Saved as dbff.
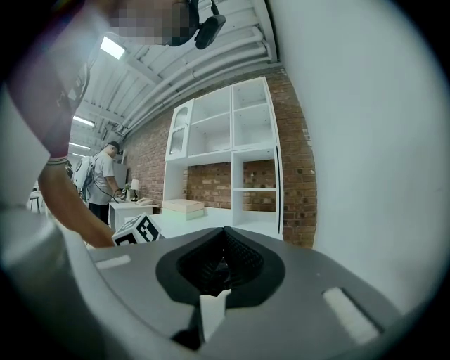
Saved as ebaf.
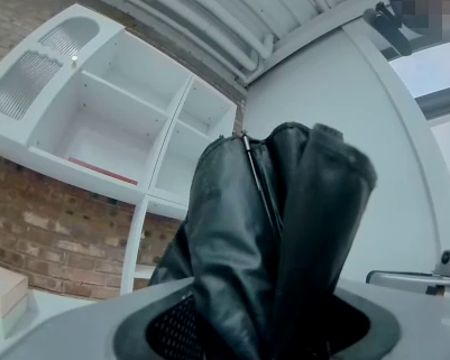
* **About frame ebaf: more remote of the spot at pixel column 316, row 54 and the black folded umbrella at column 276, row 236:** The spot at pixel column 316, row 54
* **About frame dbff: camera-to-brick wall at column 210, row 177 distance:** 1.12m
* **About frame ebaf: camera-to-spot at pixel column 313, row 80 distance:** 1.01m
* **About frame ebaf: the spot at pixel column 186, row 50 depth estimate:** 1.29m
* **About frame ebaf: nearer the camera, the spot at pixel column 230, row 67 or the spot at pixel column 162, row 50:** The spot at pixel column 162, row 50
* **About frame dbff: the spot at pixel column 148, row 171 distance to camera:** 1.69m
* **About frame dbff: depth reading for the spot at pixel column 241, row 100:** 0.95m
